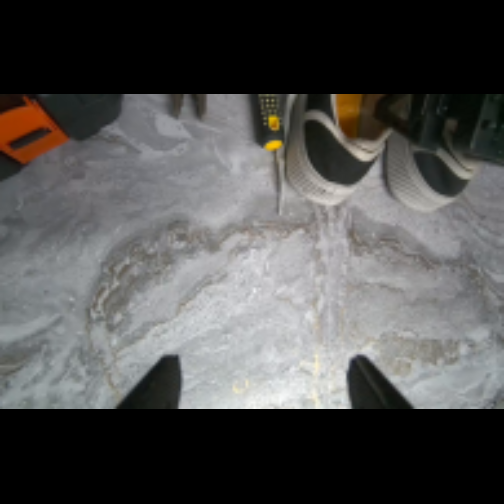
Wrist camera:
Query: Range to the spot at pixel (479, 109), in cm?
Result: 15.7 centimeters
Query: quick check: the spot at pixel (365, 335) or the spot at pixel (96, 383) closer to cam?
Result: the spot at pixel (96, 383)
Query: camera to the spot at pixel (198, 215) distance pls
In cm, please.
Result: 24.5 centimeters
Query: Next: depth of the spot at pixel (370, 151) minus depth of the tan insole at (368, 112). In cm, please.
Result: -4.7 centimeters
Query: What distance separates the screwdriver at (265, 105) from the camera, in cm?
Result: 24.1 centimeters
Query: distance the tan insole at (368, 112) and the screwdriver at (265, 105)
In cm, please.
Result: 10.8 centimeters
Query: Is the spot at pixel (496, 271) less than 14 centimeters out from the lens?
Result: no
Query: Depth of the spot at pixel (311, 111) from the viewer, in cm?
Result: 21.6 centimeters
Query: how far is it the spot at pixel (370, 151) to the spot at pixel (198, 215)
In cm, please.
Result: 16.0 centimeters
